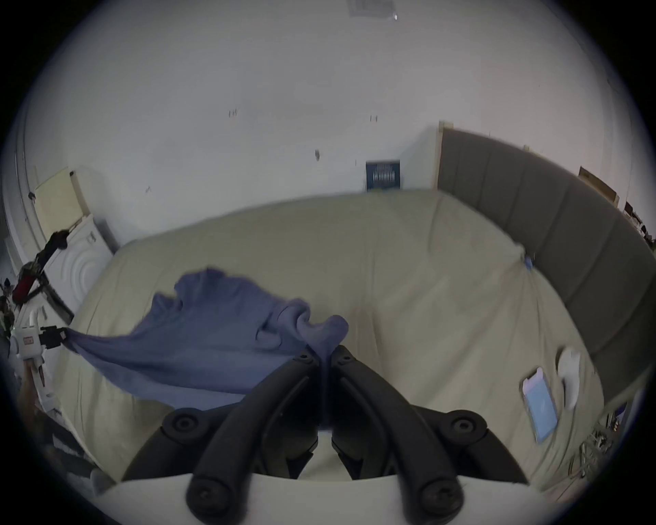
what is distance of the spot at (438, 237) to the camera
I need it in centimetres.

47.7cm

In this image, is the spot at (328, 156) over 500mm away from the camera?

yes

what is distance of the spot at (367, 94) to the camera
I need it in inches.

23.4in

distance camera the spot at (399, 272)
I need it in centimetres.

41.3cm

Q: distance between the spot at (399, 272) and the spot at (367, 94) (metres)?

0.737m

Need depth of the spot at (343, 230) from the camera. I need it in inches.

22.7in

